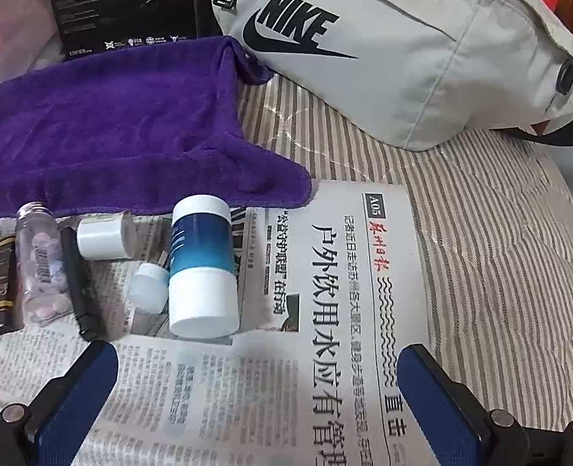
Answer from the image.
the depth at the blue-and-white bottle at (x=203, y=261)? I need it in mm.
The camera's distance to the blue-and-white bottle at (x=203, y=261) comes out to 162 mm.
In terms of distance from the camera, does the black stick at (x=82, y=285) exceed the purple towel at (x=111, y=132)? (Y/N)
N.
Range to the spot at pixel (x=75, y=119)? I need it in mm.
Relative to the camera, the spot at pixel (x=75, y=119) sits at a depth of 275 mm.
